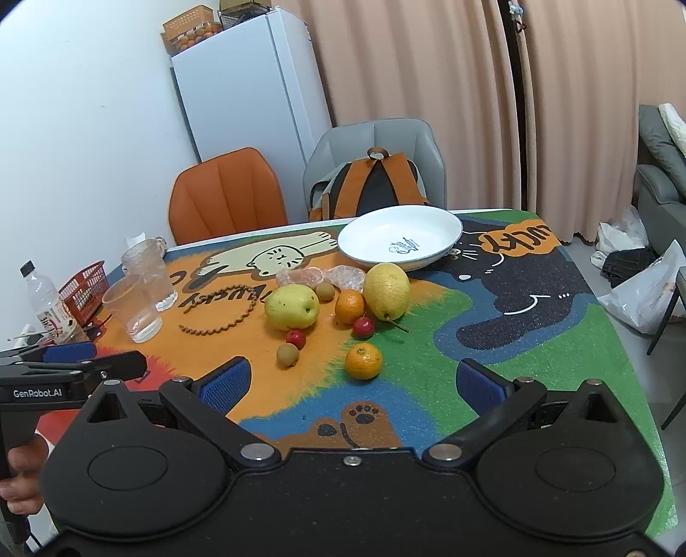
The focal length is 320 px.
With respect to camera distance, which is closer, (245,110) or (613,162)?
(245,110)

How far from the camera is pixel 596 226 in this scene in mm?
1543

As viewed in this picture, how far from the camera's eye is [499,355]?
315 mm

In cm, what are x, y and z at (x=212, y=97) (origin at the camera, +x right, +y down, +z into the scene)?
(-58.5, -77.3, 108.2)

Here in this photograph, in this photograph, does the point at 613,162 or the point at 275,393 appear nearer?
the point at 275,393

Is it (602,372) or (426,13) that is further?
(426,13)

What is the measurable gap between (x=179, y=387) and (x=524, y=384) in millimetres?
104

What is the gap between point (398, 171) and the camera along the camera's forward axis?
87.3 cm

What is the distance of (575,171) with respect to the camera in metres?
1.391

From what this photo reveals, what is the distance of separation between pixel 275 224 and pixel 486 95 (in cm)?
120.2

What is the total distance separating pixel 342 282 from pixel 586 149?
172.3cm

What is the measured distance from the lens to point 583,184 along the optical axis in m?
1.427

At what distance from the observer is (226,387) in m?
0.107

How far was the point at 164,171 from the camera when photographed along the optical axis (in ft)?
3.540

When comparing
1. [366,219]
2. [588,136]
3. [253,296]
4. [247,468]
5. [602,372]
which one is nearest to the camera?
[247,468]

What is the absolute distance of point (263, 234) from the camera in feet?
2.382

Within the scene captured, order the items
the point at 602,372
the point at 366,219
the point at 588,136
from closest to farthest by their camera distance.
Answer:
the point at 602,372
the point at 366,219
the point at 588,136

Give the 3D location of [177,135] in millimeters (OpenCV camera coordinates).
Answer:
(-759, -638, 1131)

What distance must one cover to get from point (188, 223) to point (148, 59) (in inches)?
30.16

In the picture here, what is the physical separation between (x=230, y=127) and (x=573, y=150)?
5.639 feet

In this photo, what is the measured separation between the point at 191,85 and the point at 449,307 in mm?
1361

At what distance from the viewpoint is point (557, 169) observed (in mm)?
1403

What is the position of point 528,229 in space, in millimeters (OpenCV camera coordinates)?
(321, -97, 516)
